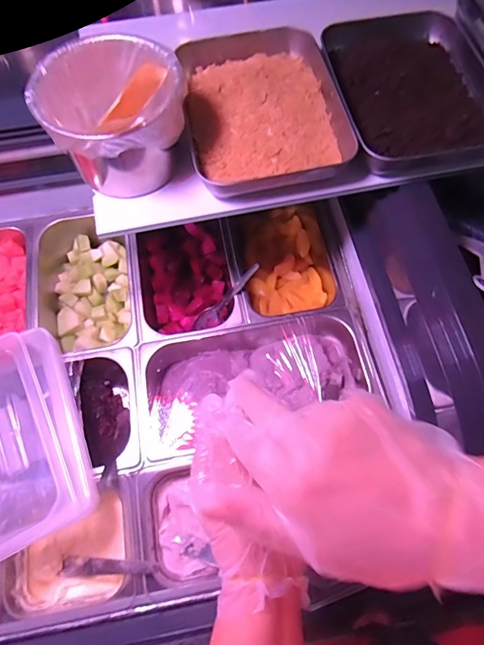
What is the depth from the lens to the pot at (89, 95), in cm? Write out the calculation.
Edges: (108, 34), (110, 197)
Actual size across the view ≈ 19.5 cm
Size in pixels = √((110 - 108)² + (197 - 34)²) = 163 px
Focal length ≈ 410 px
Distance from the camera = focal length × actual size / size in pixels = 410 × 19.5 / 163 = 49.0 cm
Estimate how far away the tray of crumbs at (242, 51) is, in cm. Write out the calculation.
Edges: (190, 155), (350, 121)
Actual size across the view ≈ 21.4 cm
Size in pixels = √((350 - 190)² + (155 - 121)²) = 164 px
Distance from the camera = focal length × actual size / size in pixels = 410 × 21.4 / 164 = 53.5 cm
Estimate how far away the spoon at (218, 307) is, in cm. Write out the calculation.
Edges: (192, 329), (259, 268)
Actual size across the view ≈ 14.4 cm
Size in pixels = √((259 - 192)² + (329 - 268)²) = 91 px
Distance from the camera = focal length × actual size / size in pixels = 410 × 14.4 / 91 = 64.9 cm
